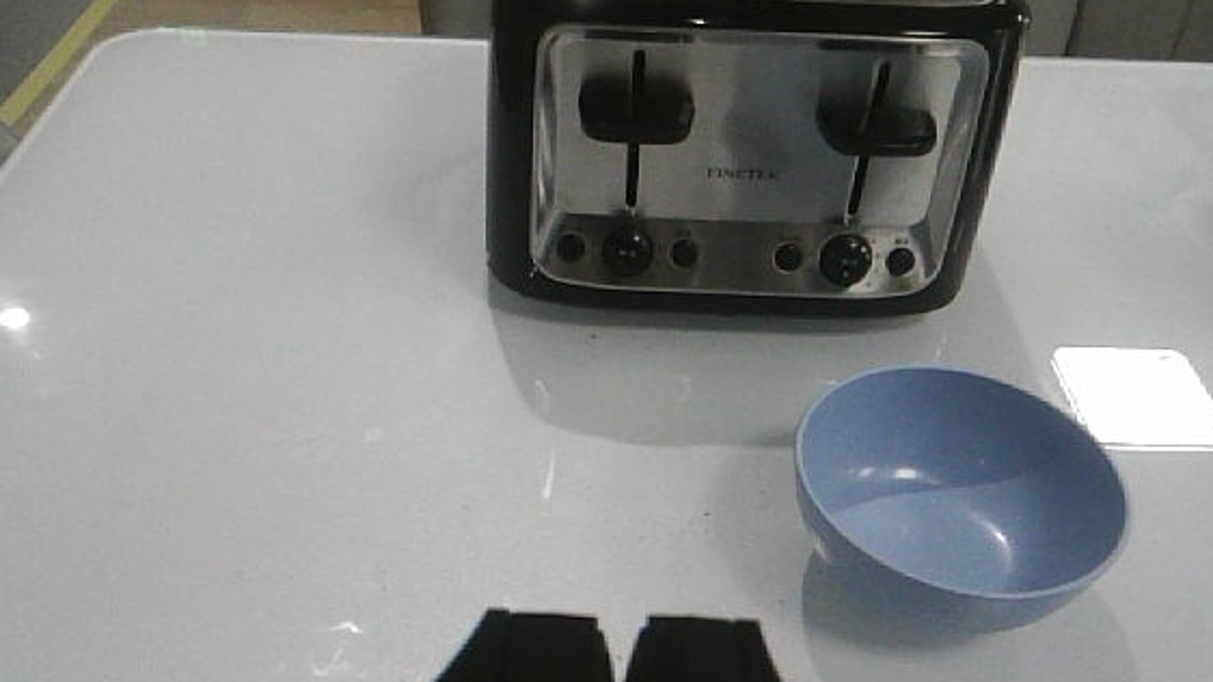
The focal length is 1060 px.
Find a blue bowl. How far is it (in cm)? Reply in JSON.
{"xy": [963, 508], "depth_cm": 49.2}
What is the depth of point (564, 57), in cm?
50.0
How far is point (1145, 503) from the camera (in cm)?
51.5
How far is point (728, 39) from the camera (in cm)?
49.3
